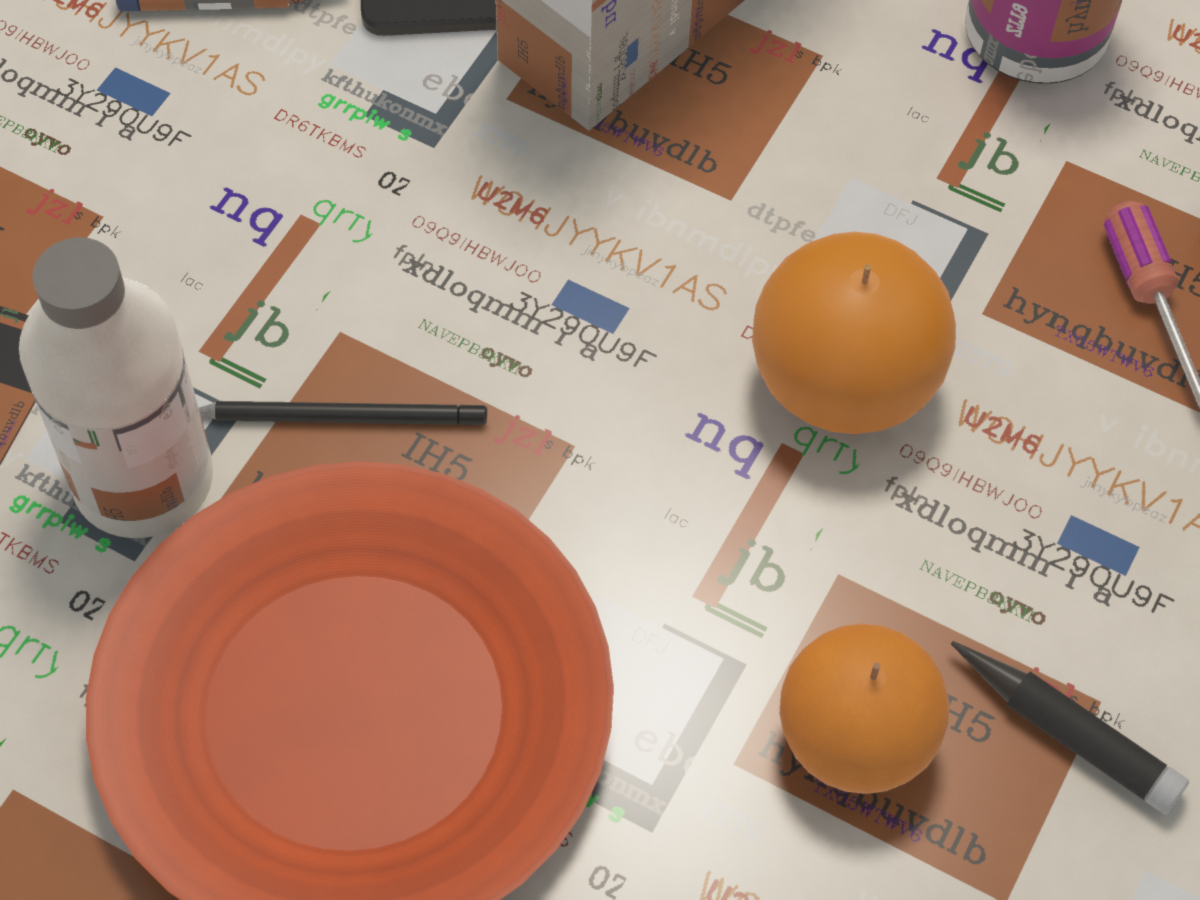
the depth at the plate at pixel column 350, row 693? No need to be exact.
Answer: Roughly 88 centimeters from the viewpoint.
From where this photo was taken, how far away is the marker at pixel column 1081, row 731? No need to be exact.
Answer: Approximately 86 centimeters.
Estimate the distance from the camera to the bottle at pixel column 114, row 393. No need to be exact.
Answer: It's roughly 82 centimeters from the lens.
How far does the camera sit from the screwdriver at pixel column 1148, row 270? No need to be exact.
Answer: That's 96 centimeters.
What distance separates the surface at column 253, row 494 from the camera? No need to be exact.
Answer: Depth: 90 centimeters.
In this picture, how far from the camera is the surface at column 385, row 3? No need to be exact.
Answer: It's 104 centimeters away.
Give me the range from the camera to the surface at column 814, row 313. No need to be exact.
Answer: Its depth is about 89 centimeters.
